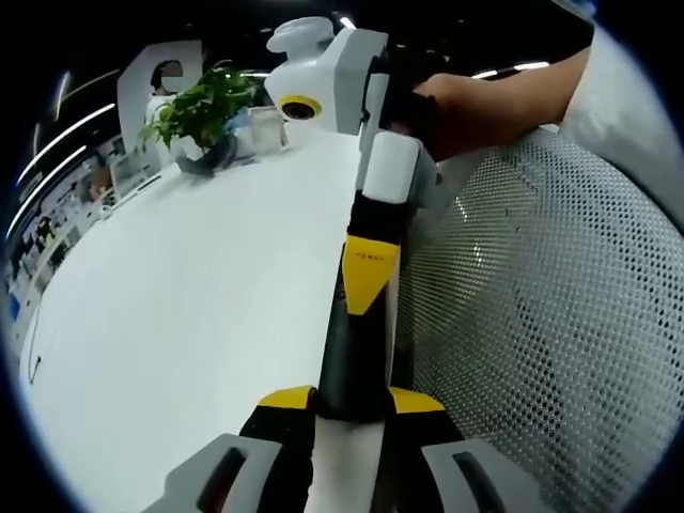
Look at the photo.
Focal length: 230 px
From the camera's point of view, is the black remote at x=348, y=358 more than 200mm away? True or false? false
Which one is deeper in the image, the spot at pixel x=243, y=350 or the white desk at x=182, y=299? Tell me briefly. The white desk at x=182, y=299.
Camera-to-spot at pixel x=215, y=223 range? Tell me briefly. It's about 265mm away.
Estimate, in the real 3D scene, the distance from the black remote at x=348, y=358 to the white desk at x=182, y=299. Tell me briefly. Around 175mm, point to point.
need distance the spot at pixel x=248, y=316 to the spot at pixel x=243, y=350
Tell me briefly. 29mm
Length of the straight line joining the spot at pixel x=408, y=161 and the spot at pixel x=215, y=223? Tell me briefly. About 281mm apart.
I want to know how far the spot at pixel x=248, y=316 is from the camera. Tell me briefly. I'd estimate 161mm.
